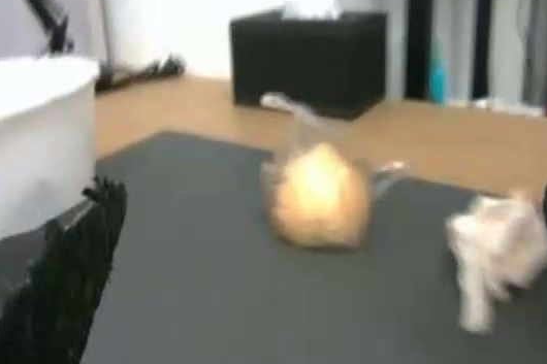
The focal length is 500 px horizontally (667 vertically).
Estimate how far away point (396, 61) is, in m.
0.951
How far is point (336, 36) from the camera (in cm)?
65.4
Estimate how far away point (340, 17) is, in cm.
72.0
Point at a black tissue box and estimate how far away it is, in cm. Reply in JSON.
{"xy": [326, 63], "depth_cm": 67.1}
